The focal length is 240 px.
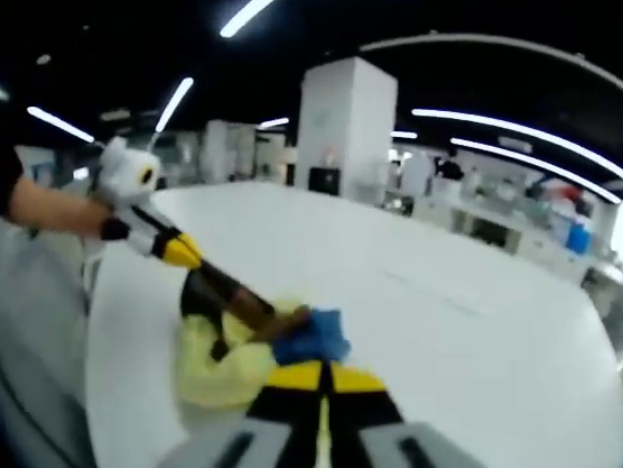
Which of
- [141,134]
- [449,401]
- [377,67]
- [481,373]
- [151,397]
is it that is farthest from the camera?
[141,134]

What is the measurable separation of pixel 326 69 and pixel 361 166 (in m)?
1.55

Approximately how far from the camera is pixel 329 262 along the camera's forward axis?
0.53m

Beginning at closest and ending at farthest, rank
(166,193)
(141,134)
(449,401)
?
(449,401)
(166,193)
(141,134)

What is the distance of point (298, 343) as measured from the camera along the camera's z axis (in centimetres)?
22.5

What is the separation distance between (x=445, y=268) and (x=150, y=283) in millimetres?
670

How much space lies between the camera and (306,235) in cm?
69.1

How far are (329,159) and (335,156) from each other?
0.356ft

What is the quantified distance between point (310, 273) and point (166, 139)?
19.934ft

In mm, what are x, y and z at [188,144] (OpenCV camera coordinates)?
(-3092, -2323, 5084)

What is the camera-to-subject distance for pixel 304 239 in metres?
0.66

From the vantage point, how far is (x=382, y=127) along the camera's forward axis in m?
3.08

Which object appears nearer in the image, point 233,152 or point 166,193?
point 166,193

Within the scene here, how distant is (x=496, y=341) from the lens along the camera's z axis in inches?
10.46

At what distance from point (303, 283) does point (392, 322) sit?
175 mm

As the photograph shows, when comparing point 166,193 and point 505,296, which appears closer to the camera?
point 505,296

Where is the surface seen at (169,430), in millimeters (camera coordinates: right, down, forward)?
(-133, 173, 128)

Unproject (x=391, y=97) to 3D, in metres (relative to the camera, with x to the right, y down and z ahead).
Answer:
(1.194, -2.139, 3.044)

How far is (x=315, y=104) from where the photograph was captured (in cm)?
300.5

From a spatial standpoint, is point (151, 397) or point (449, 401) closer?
point (151, 397)

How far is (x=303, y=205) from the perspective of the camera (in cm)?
110.7

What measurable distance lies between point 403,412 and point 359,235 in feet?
1.97

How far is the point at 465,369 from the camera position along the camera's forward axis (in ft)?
0.73
